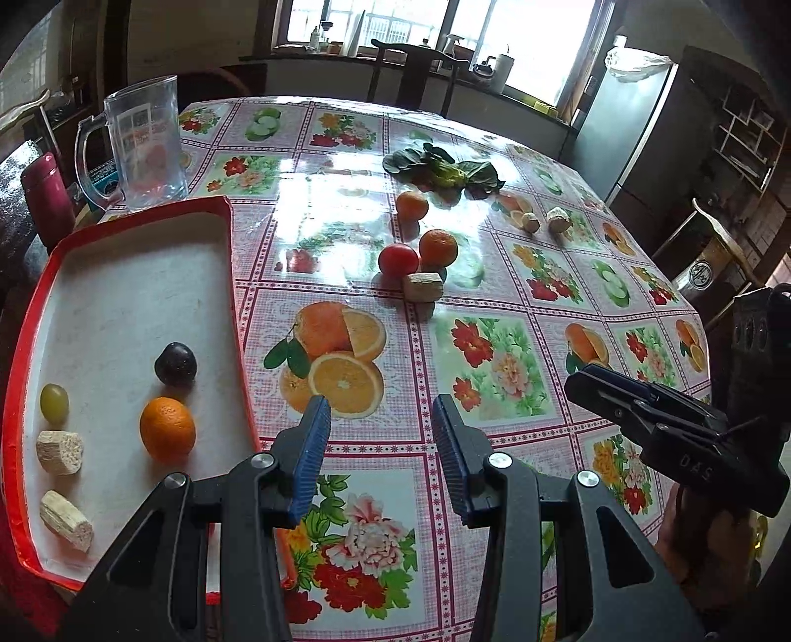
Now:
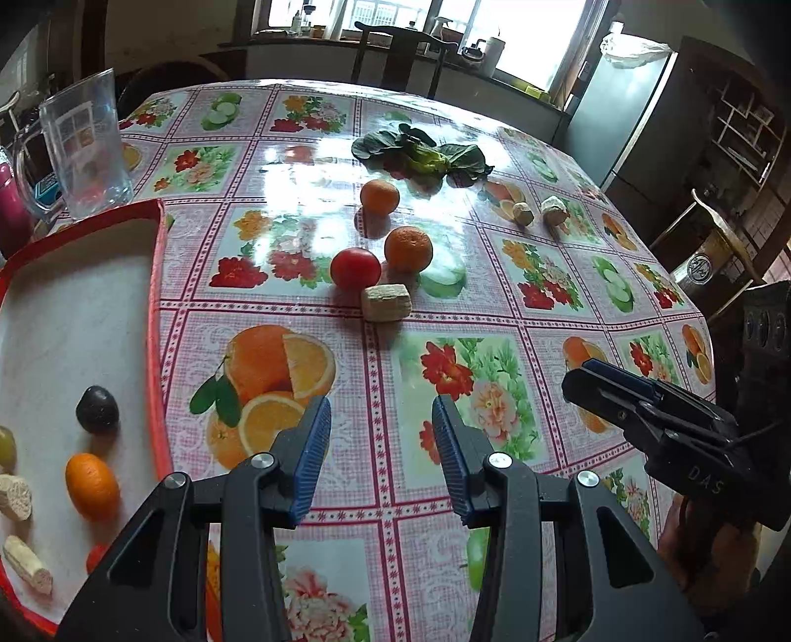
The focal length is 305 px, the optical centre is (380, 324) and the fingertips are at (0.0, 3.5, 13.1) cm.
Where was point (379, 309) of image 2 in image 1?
[419, 291]
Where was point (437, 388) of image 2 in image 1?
[465, 354]
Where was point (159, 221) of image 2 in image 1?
[229, 214]
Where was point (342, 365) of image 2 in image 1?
[391, 333]
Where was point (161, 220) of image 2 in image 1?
[231, 213]
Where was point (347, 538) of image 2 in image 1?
[399, 468]
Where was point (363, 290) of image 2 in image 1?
[405, 277]
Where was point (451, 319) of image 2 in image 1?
[473, 304]
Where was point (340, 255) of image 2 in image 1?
[386, 249]
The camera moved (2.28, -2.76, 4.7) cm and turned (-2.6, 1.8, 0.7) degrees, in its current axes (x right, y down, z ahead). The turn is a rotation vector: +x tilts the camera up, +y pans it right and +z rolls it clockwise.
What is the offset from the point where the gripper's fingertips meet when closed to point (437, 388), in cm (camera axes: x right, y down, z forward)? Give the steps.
Match in image 1: (465, 354)
Lens distortion: small
With the camera's turn undone = (465, 354) rotated by (2.6, -1.8, -0.7) degrees = (455, 339)
Parallax in y = 339 − 388 = -49 px
Pixels from centre = 339 − 324 = 15 px
Depth = (focal length × move down − pixels from centre × move ahead) / parallax = (305 × (-2.76) − 15 × 4.7) / (-49) = (-841.8 − 70.5) / (-49) = -912.3 / (-49) = 18.6 cm
Right of the camera ≈ 3.6 cm
Down from the camera ≈ 4.0 cm
From the fingertips = (right, down, depth) − fingertips = (3.6, 4.0, 18.6) − (0.0, 3.5, 13.1) = (3.6, 0.5, 5.5) cm
Would the fingertips close on that exact spot? no
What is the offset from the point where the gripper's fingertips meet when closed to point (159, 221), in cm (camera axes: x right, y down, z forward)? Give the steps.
Match in image 1: (229, 214)
Lens distortion: too large to triangulate
Depth ≈ 18.5 cm
Right of the camera ≈ -17.5 cm
Down from the camera ≈ -8.1 cm
From the fingertips = (right, down, depth) − fingertips = (-17.5, -8.1, 18.5) − (0.0, 3.5, 13.1) = (-17.5, -11.6, 5.4) cm
Would the fingertips close on that exact spot? no
